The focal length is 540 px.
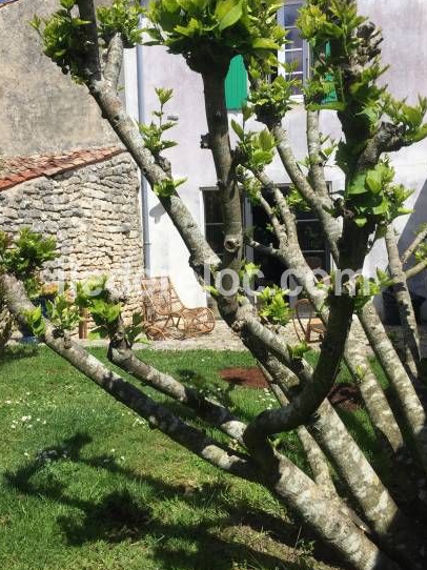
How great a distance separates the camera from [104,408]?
5.34 meters

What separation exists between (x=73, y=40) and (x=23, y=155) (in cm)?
1021

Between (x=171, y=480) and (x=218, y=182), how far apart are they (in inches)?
110

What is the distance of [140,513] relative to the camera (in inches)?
136

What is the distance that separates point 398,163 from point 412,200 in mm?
725

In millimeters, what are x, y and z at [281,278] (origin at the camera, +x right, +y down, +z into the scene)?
(1318, -133, 10536)

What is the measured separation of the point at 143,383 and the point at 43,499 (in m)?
1.65

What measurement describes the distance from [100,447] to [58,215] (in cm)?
617

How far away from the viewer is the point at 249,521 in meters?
3.36

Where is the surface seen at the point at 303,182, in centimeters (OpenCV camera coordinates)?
(55, -63, 333)

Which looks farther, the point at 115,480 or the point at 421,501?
the point at 115,480

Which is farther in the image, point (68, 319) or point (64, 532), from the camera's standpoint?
point (64, 532)

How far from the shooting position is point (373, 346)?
3.20m

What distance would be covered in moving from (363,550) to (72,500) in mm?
2022

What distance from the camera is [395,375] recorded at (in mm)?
3103

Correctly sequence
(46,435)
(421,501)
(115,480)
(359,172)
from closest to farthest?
1. (359,172)
2. (421,501)
3. (115,480)
4. (46,435)

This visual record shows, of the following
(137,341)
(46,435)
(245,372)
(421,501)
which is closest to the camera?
(137,341)

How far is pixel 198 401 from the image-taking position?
244 cm

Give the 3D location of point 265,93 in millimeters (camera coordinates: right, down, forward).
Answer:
(320, -1180, 3320)

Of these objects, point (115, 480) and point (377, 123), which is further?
point (115, 480)

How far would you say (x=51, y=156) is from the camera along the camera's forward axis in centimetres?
1123

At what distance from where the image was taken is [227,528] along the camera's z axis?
129 inches

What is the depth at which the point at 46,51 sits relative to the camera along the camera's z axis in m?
2.20
